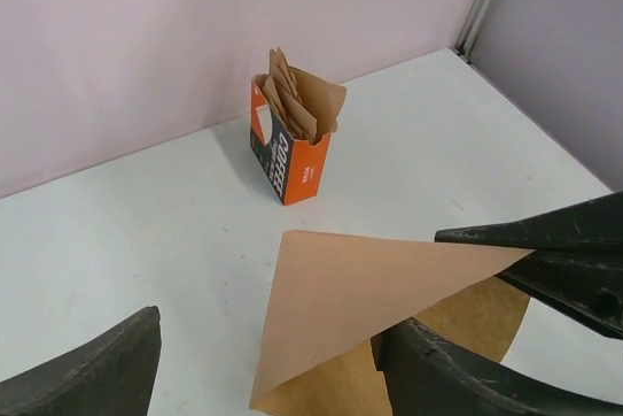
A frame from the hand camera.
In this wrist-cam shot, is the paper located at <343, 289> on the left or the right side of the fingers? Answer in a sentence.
The lateral correction needed for the paper located at <343, 289> is to the right.
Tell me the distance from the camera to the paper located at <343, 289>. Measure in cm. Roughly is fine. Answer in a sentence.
The estimated depth of the paper located at <343, 289> from the camera is 17 centimeters.
